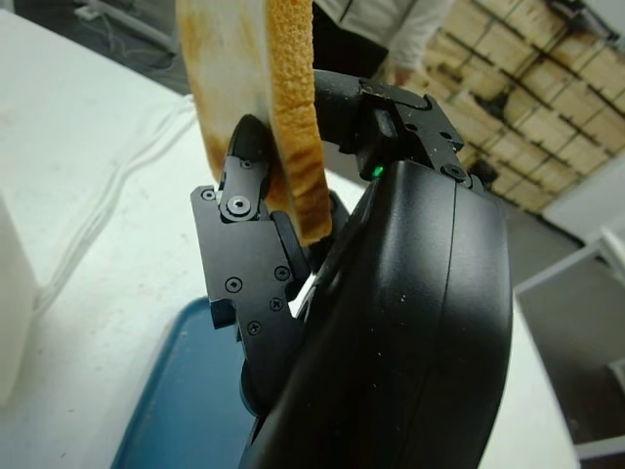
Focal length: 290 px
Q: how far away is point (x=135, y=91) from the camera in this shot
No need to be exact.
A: 16 inches
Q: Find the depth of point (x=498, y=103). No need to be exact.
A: 87 inches
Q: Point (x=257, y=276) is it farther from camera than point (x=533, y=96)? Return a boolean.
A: false
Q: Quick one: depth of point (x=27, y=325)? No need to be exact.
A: 7 inches
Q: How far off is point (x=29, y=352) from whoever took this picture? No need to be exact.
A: 8 inches
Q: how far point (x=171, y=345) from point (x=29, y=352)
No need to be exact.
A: 3 inches
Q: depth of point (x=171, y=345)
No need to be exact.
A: 9 inches
